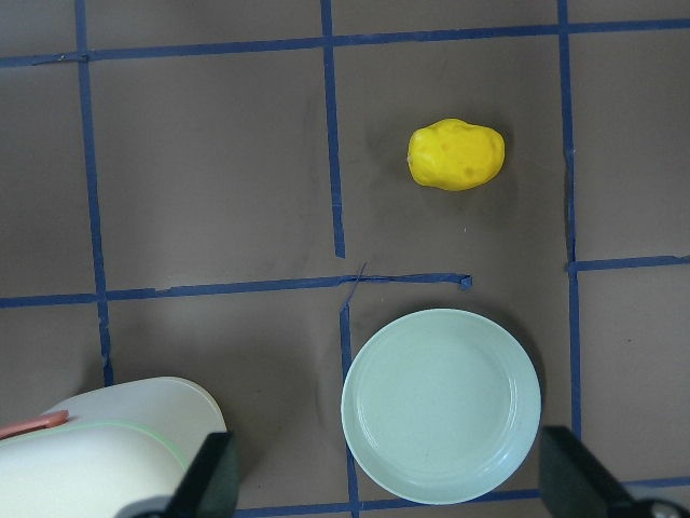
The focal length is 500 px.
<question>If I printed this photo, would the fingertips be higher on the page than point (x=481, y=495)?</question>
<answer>yes</answer>
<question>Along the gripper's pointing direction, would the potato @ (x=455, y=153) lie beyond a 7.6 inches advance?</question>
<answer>yes</answer>
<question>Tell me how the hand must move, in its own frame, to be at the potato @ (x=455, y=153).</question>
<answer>right by 0.085 metres; up by 0.126 metres; forward by 0.303 metres</answer>
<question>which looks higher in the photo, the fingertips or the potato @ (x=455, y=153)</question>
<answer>the potato @ (x=455, y=153)</answer>
